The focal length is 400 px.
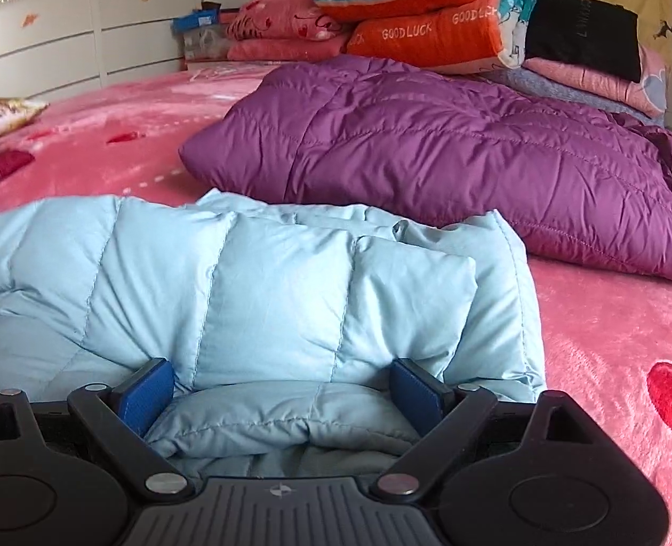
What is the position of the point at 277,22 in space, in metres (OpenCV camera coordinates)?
(-0.207, -0.996, 1.352)

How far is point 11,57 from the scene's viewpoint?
140.2 cm

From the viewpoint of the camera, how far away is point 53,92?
171.6cm

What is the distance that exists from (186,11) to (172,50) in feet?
0.994

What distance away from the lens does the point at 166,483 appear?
5.5 centimetres

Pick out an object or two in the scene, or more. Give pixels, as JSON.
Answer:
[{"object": "jacket", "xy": [222, 298]}]

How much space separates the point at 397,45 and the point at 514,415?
1.271 meters

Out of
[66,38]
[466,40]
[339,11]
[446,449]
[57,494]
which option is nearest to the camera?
[57,494]

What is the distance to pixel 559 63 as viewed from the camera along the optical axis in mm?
938

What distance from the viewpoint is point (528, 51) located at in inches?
38.88

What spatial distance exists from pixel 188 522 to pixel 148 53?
2753 mm

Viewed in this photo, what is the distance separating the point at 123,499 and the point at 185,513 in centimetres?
1.0

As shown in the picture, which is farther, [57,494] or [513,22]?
[513,22]

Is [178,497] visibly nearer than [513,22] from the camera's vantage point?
Yes

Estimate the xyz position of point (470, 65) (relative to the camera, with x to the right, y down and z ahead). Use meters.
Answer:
(0.399, -0.594, 1.001)

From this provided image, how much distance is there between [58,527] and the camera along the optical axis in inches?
1.50

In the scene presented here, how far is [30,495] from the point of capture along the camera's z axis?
4.2 centimetres

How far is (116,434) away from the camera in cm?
6.7
